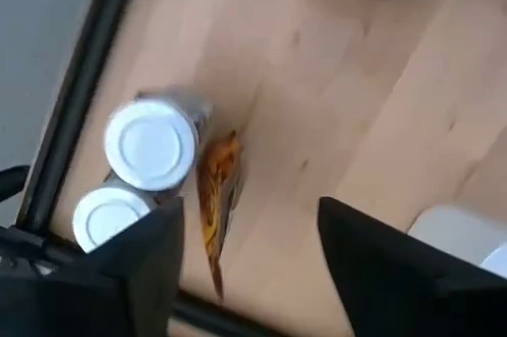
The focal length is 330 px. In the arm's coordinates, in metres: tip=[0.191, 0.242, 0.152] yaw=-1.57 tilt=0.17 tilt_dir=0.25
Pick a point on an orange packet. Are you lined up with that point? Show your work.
Orange packet: pixel (219, 189)
Where the gripper would land: (245, 145)
Error right in the image ~ -0.016 m
Error up in the image ~ -0.010 m
Image right, in the arm's axes = (cos(yaw), sin(yaw)) = (cos(-1.57), sin(-1.57)) = (0.001, -1.000)
Image up, in the arm's axes = (-sin(yaw), cos(yaw)) = (1.000, 0.001)
Move = error right * image right + error up * image up = -0.016 * (0.001, -1.000) + (-0.010) * (1.000, 0.001) = (-0.010, 0.016) m
New position = tip + move = (0.191, 0.242) + (-0.010, 0.016) = (0.181, 0.258) m
Length of the move = sqrt((-0.010)**2 + 0.016**2) = 0.019 m
Lined up (within 0.02 m)? 0.019 < 0.02, so yes
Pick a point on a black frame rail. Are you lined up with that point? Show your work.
Black frame rail: pixel (73, 102)
Where the gripper would land: (245, 145)
Error right in the image ~ -0.126 m
Error up in the image ~ 0.034 m
Image right, in the arm's axes = (cos(yaw), sin(yaw)) = (cos(-1.57), sin(-1.57)) = (0.001, -1.000)
Image up, in the arm's axes = (-sin(yaw), cos(yaw)) = (1.000, 0.001)
Move = error right * image right + error up * image up = -0.126 * (0.001, -1.000) + 0.034 * (1.000, 0.001) = (0.034, 0.126) m
New position = tip + move = (0.191, 0.242) + (0.034, 0.126) = (0.225, 0.368) m
Length of the move = sqrt(0.034**2 + 0.126**2) = 0.131 m
Lined up (within 0.02 m)? 0.131 >= 0.02, so no
